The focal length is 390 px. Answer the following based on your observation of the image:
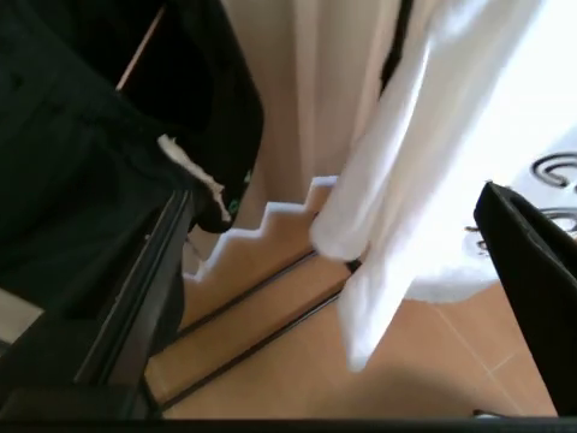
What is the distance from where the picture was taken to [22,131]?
0.264 meters

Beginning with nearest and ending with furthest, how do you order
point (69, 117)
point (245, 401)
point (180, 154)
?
point (69, 117)
point (180, 154)
point (245, 401)

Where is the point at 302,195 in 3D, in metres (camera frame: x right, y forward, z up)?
(0.053, 1.392, 0.074)

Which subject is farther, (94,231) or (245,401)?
(245,401)

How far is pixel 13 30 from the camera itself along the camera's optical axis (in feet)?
0.797

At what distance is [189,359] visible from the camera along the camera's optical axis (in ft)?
3.853

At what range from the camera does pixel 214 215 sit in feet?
1.908

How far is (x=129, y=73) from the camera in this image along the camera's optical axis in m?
0.401

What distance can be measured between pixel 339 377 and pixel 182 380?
462 millimetres

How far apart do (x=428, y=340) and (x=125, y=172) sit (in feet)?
3.562

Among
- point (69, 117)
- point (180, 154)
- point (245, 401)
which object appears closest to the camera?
point (69, 117)

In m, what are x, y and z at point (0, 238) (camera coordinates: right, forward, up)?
(-0.192, 0.265, -0.015)

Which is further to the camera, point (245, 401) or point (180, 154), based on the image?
point (245, 401)

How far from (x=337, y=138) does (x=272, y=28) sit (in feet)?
1.691

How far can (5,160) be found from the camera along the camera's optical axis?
0.260 m

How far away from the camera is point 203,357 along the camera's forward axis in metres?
1.173

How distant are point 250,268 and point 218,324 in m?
0.206

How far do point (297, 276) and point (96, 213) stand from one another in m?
1.007

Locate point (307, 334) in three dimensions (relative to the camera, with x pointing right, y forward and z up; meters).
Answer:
(0.060, 1.195, -0.367)

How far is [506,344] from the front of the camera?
1.141 metres

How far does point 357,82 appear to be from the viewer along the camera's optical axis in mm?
1058

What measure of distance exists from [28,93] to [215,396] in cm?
104.7
